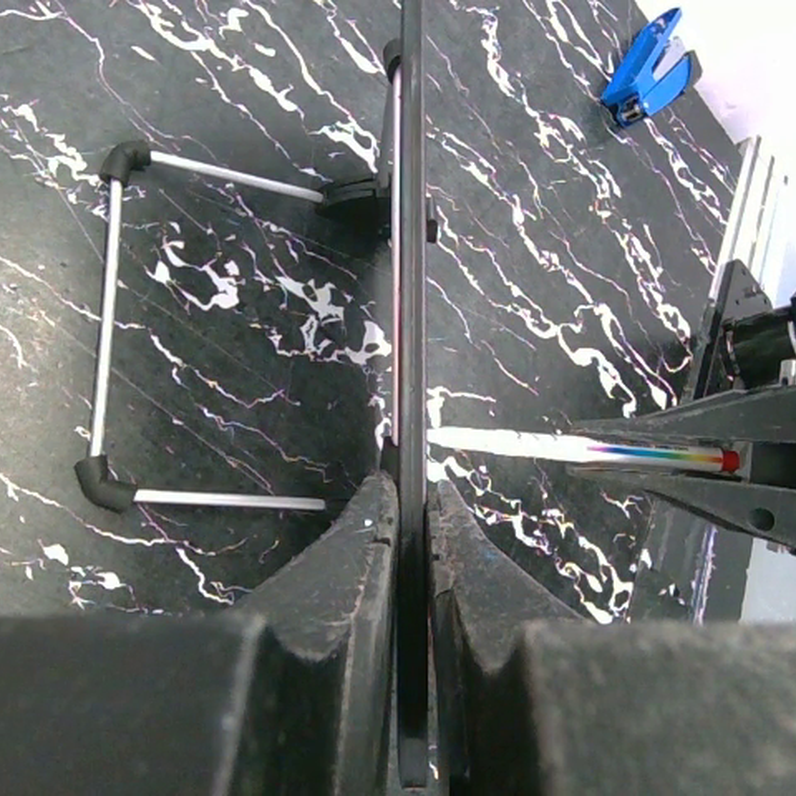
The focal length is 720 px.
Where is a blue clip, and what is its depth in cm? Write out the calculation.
Location: (649, 63)
Opposite edges: (630, 44), (674, 98)
Size in pixels = sqrt((674 - 630)^2 + (98 - 44)^2) = 70 px
Real size ≈ 5.9 cm
Distance from the camera = focal length * real size / size in pixels = 720 * 5.9 / 70 = 60.7 cm
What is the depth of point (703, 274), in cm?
61.9
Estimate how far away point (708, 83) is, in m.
0.714
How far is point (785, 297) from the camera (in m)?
0.713
